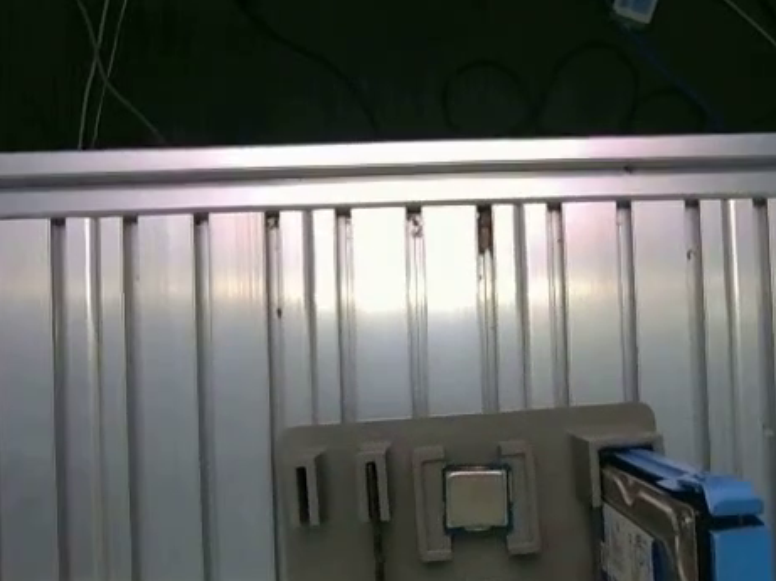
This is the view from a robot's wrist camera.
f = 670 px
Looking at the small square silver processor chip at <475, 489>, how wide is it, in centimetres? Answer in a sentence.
The small square silver processor chip at <475, 489> is approximately 3.4cm in width.
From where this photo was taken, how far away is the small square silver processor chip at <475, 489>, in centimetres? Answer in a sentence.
The estimated depth of the small square silver processor chip at <475, 489> from the camera is 35.3cm.
